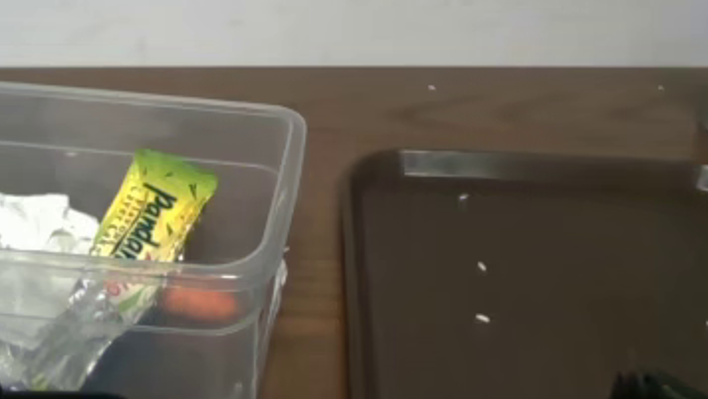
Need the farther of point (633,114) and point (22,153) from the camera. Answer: point (633,114)
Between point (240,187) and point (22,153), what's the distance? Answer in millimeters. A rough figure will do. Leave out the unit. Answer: 120
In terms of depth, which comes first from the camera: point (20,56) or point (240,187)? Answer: point (240,187)
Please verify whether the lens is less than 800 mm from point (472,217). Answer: yes
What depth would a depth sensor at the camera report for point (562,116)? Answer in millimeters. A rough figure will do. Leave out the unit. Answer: 562
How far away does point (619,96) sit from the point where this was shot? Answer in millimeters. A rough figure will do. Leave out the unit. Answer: 608
